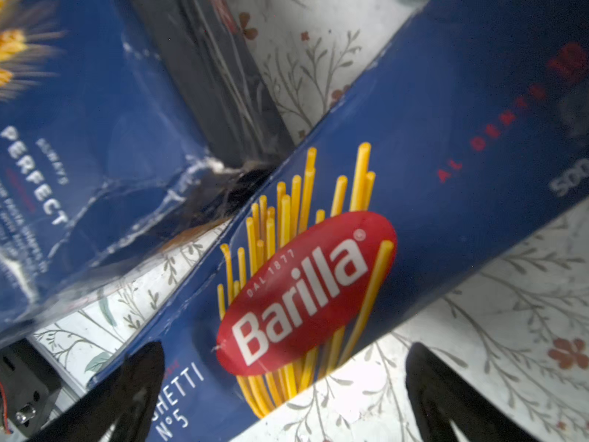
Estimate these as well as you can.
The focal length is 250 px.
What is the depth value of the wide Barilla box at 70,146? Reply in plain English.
The camera is 6 cm from the wide Barilla box at 70,146.
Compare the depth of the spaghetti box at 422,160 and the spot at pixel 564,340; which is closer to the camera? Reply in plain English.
Closer: the spaghetti box at 422,160
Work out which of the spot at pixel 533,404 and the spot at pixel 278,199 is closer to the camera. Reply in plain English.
The spot at pixel 278,199 is nearer the lens.
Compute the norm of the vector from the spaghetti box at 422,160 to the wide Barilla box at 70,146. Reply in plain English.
Roughly 9 cm.
